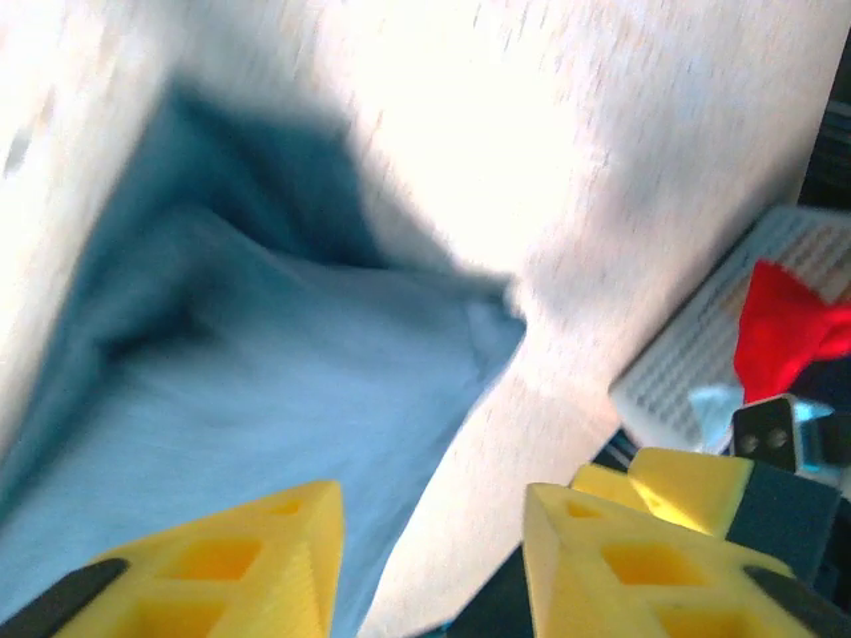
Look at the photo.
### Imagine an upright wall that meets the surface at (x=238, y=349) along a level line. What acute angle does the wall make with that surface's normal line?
12°

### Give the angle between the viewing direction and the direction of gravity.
56°

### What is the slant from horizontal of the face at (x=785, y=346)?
74°

